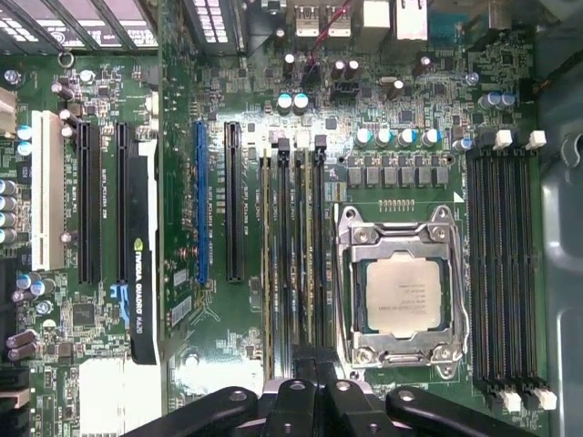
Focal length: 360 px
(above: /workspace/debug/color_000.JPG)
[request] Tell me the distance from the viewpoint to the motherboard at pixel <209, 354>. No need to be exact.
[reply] 0.21 m
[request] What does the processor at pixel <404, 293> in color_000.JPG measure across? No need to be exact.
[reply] 0.04 m
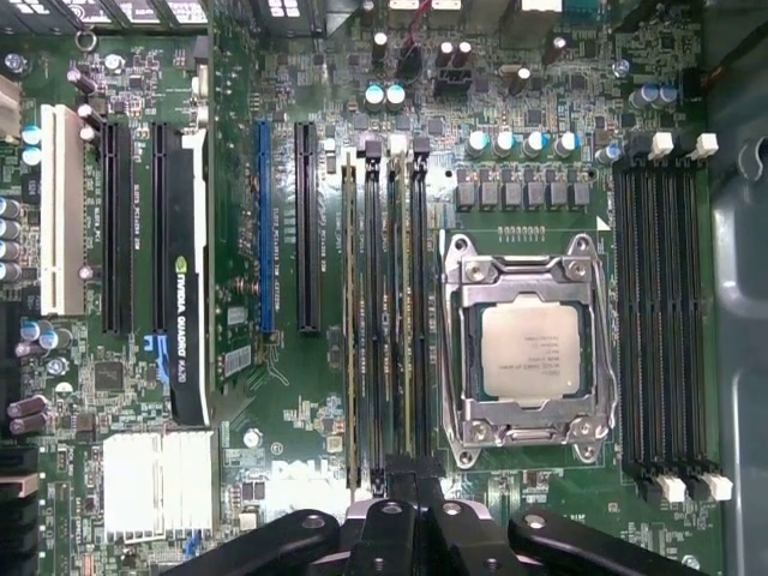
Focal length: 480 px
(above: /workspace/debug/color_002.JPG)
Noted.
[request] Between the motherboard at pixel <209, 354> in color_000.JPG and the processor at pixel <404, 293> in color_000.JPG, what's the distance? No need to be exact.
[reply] 0.12 m
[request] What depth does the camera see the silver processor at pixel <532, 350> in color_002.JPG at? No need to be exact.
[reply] 0.21 m
